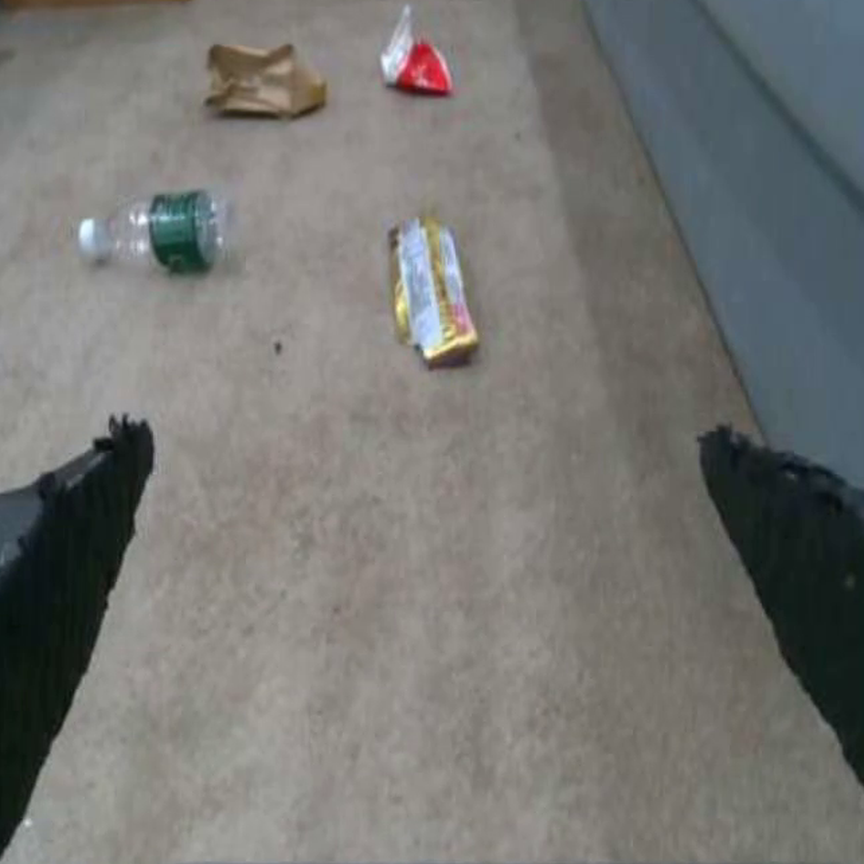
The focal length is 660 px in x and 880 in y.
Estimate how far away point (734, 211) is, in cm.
59.4
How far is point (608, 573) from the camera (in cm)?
47.2
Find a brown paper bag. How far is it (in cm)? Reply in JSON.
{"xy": [264, 79], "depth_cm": 96.5}
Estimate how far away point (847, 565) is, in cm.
8.8
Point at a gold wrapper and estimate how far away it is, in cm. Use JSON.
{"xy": [433, 289], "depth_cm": 64.9}
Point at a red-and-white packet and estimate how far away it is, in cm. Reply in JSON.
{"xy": [413, 63], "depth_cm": 101.3}
